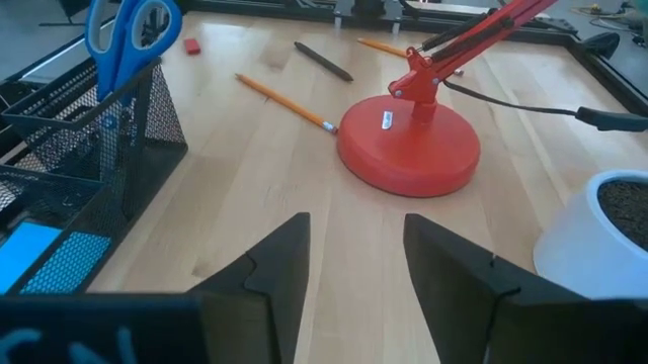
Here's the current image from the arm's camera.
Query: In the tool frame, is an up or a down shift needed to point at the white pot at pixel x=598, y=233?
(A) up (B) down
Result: (B)
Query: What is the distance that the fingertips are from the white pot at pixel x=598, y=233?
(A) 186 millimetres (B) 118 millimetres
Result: (A)
